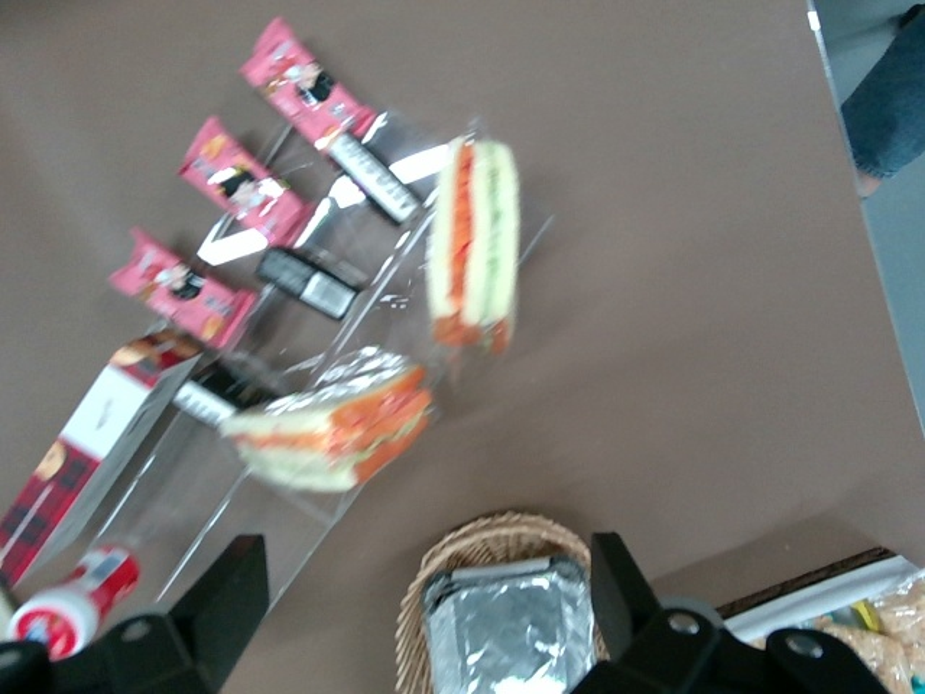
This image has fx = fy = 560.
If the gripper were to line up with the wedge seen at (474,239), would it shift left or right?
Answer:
Right.
